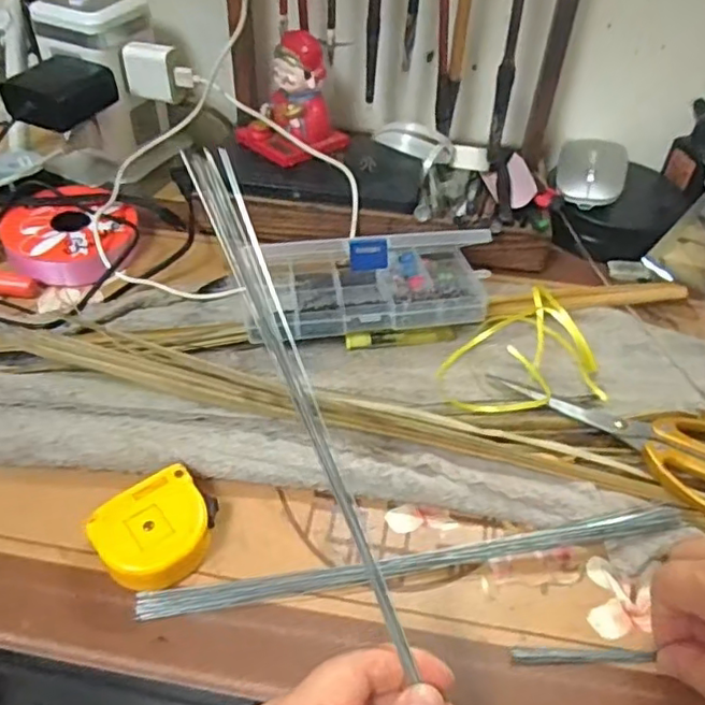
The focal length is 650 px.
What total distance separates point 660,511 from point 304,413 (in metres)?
0.23

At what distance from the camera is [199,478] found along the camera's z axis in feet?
1.25

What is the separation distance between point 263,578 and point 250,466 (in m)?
0.07

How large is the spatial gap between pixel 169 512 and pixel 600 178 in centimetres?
42.4

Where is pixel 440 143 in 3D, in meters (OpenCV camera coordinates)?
(0.077, -0.183, 0.569)

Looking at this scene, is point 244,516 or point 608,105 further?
point 608,105

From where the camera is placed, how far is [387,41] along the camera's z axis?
0.57 m

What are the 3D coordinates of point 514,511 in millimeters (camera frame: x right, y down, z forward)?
(94, 92, 377)

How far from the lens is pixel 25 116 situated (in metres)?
0.50

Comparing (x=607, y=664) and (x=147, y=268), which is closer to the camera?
(x=607, y=664)

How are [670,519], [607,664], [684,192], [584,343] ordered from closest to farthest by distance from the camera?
[607,664], [670,519], [584,343], [684,192]

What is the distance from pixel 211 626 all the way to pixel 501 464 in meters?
0.18

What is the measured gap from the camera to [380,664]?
0.27 meters

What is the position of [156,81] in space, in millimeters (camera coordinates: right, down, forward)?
(-163, -225, 539)

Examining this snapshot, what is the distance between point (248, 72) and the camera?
582 millimetres

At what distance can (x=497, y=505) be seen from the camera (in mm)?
377

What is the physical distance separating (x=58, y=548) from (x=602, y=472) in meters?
0.31

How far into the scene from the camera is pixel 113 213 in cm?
52.7

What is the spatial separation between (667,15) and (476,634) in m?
0.50

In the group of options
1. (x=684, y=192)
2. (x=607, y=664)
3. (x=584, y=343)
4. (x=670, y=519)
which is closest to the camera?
(x=607, y=664)

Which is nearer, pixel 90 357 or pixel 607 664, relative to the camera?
pixel 607 664

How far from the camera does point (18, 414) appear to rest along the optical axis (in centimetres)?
39.3

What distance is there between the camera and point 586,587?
0.36 meters
